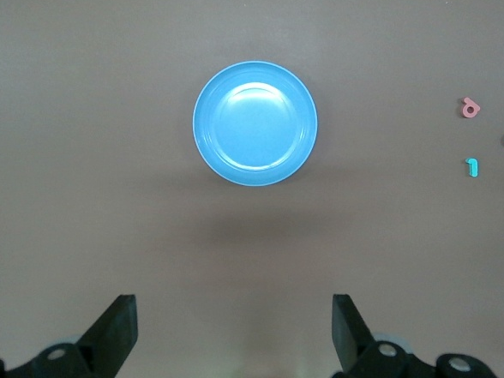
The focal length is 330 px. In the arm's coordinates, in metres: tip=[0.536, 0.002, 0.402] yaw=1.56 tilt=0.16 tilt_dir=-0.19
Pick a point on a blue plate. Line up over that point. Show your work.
Blue plate: pixel (255, 123)
Spot straight below the gripper: (256, 154)
Gap right in the picture ≈ -0.003 m
Gap up in the picture ≈ 0.050 m
Picture right, in the arm's axes = (cos(yaw), sin(yaw)) = (cos(1.56), sin(1.56)) = (0.011, 1.000)
Picture up, in the arm's axes = (-sin(yaw), cos(yaw)) = (-1.000, 0.011)
Move = gap right × picture right + gap up × picture up = -0.003 × (0.011, 1.000) + 0.050 × (-1.000, 0.011) = (-0.050, -0.002) m
New position = tip + move = (0.536, 0.002) + (-0.050, -0.002) = (0.486, 0.000) m
Length of the move = √((-0.050)² + (-0.002)²) = 0.050 m
Lined up to begin with (within 0.02 m)? 0.050 ≥ 0.02, so no
